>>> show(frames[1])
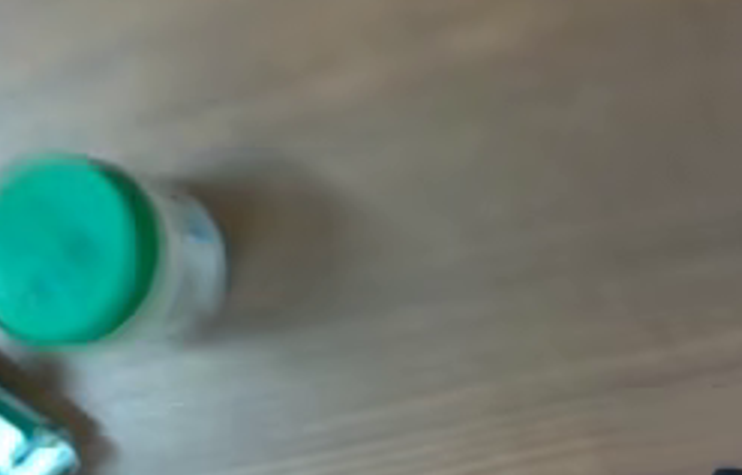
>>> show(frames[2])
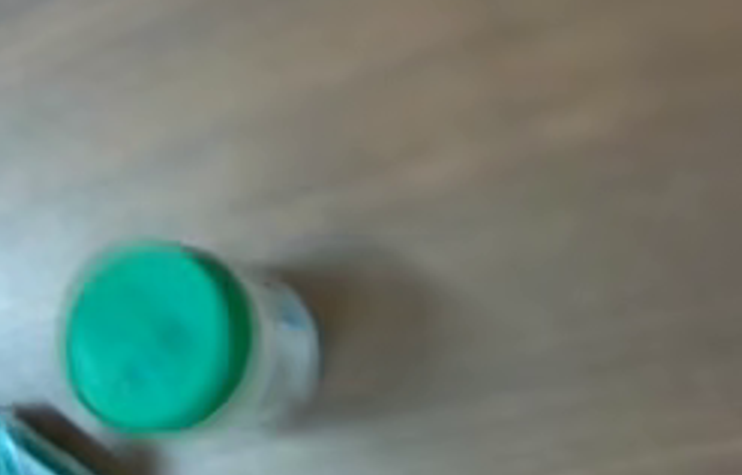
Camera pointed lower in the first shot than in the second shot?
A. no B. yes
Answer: B
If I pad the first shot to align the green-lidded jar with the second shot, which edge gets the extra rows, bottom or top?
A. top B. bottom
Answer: A
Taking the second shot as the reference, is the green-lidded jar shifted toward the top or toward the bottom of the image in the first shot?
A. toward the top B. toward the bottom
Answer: A
